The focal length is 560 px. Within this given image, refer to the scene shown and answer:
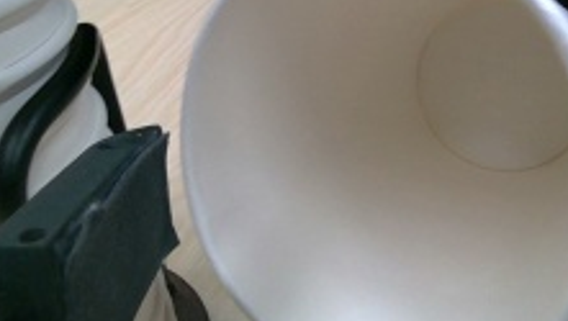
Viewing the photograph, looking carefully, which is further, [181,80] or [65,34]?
[181,80]

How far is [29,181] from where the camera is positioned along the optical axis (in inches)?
4.72

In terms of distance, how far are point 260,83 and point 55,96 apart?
0.043 m

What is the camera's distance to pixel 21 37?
115mm

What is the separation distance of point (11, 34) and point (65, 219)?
0.060m

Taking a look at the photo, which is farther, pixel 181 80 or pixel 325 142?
pixel 181 80

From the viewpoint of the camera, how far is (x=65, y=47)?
13.0cm

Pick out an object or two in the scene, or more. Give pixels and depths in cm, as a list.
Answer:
- cup [399, 152]: 13.3 cm

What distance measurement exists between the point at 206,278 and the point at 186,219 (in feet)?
0.126

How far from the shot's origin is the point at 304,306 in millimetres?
114

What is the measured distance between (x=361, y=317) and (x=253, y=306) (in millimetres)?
21

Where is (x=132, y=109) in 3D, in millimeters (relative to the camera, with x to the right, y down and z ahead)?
(-96, -33, 365)

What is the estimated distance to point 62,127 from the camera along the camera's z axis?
130 millimetres

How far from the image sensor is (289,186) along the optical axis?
125mm

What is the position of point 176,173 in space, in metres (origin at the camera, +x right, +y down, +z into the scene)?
(-0.057, 0.007, 0.308)

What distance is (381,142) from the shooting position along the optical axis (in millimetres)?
132

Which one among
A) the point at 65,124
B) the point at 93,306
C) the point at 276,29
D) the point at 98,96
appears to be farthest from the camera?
the point at 98,96

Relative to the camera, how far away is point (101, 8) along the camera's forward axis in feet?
1.684
